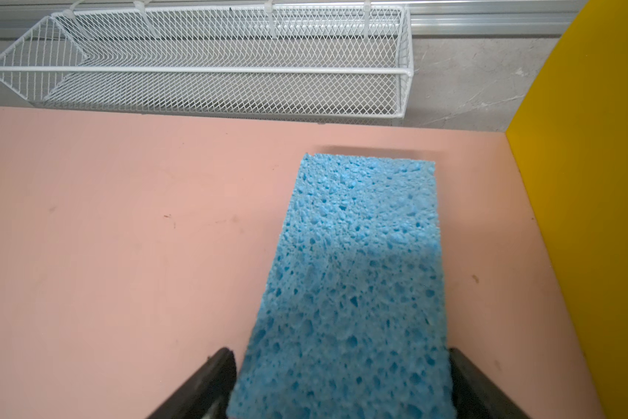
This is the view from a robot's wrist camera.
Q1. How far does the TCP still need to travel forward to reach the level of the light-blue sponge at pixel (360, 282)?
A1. 1.3 centimeters

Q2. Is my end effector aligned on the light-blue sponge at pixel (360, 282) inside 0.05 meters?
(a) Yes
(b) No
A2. (a)

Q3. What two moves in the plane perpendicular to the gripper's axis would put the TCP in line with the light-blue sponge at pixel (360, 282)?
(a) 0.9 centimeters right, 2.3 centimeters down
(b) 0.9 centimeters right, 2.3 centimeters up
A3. (b)

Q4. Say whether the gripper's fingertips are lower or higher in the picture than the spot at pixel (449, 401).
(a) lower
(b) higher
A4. (b)

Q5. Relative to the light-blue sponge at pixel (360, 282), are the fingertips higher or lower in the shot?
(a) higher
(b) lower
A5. (b)

